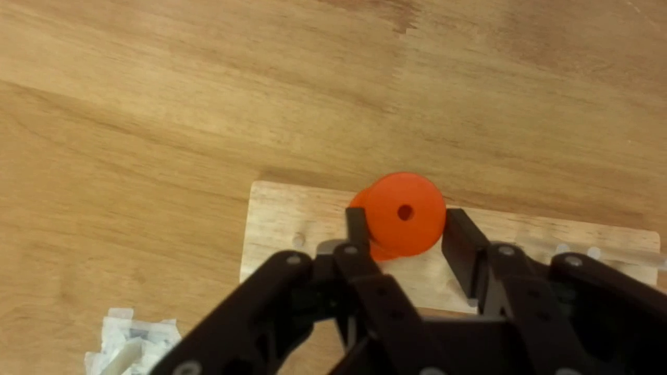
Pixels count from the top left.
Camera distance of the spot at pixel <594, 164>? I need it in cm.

Close to 21 centimeters.

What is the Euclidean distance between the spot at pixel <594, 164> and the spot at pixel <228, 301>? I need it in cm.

It comes to 21 centimeters.

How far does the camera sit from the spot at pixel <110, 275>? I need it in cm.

It's roughly 20 centimeters from the lens.

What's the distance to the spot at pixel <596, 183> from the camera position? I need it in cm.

Depth: 21 centimeters.

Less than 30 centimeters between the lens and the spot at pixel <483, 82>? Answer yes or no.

yes

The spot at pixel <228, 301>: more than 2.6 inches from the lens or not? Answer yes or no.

yes

